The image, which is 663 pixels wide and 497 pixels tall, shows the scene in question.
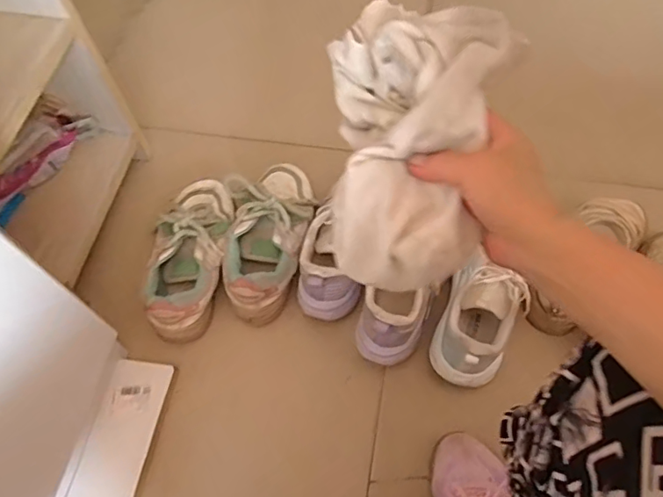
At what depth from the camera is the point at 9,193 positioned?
79.0cm

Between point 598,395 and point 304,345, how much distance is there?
47.3 cm

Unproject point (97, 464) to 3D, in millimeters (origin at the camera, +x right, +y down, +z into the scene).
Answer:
(-294, 275, 677)

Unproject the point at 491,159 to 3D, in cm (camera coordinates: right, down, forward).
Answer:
(9.8, -5.4, 31.4)

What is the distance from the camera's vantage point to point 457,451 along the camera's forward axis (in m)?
0.628

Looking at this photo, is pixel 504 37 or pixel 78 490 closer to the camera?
pixel 504 37

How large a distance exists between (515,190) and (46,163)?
739 millimetres

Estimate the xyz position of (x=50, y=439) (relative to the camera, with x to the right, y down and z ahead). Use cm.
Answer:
(-31.3, 21.5, 60.5)

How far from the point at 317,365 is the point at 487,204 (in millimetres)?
463

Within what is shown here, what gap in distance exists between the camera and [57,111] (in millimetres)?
831

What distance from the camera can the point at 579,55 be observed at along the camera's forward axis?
105.3cm

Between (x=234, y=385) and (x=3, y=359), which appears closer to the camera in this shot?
(x=3, y=359)

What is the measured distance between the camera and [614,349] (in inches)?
11.39

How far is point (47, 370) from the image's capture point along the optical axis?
61.1 cm

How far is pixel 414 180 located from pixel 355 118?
0.074 metres

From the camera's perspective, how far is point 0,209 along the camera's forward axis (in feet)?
2.584

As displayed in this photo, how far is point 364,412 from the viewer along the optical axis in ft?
2.264

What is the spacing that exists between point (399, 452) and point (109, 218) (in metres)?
0.560

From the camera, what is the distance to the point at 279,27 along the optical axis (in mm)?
1315

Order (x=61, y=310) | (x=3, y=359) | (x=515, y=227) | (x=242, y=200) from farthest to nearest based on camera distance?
(x=242, y=200)
(x=61, y=310)
(x=3, y=359)
(x=515, y=227)

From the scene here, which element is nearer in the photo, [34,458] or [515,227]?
[515,227]

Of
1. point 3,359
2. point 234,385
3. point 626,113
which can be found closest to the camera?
point 3,359

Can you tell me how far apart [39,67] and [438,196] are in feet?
1.832
